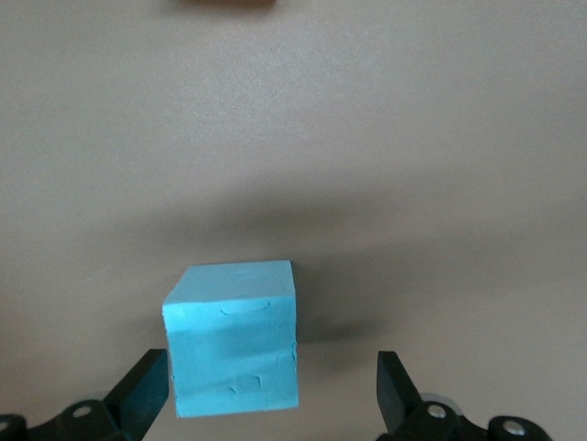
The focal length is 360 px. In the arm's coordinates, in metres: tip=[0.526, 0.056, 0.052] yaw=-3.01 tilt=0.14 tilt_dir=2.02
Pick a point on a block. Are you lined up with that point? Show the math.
Block: at (234, 335)
Going straight down, the gripper lands at: (274, 354)
Gap right in the image ≈ -0.018 m
Gap up in the image ≈ 0.011 m
Image right, in the arm's axes = (cos(yaw), sin(yaw)) = (cos(-3.01), sin(-3.01)) = (-0.991, -0.131)
Image up, in the arm's axes = (-sin(yaw), cos(yaw)) = (0.131, -0.991)
Move = gap right * image right + gap up * image up = -0.018 * (-0.991, -0.131) + 0.011 * (0.131, -0.991) = (0.019, -0.009) m
Target = tip + move = (0.526, 0.056) + (0.019, -0.009) = (0.545, 0.047) m
Distance to move = sqrt(0.019^2 + (-0.009)^2) = 0.021 m
Lined up (within 0.02 m)? 0.021 >= 0.02, so no
